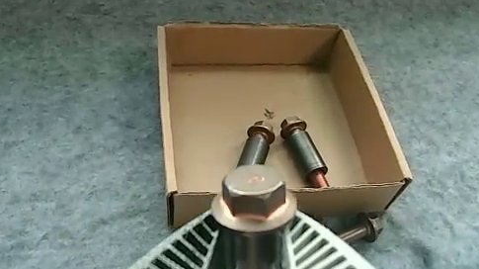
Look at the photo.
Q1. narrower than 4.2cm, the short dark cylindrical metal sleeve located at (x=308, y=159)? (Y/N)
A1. Y

